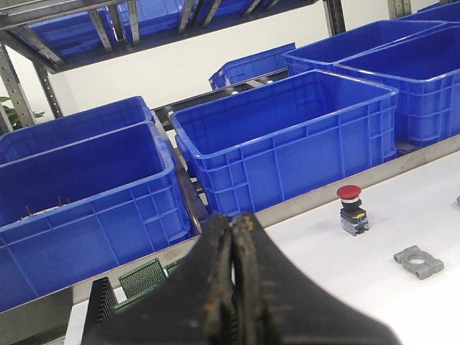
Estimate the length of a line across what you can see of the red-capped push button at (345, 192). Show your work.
Physical span: about 3.6 cm
Edge pixels: (337, 192), (360, 192)
Apparent span = 360 - 337 = 23 px
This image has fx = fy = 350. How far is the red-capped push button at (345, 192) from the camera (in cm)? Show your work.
Depth = focal length * physical span / apparent span = 350 * 3.6 / 23 = 54.8 cm
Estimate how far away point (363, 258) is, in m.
0.53
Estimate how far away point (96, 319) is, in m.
0.40
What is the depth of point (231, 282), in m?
0.10
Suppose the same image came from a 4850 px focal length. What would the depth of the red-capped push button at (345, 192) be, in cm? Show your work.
Depth = focal length * physical span / apparent span = 4850 * 3.6 / 23 = 759.1 cm
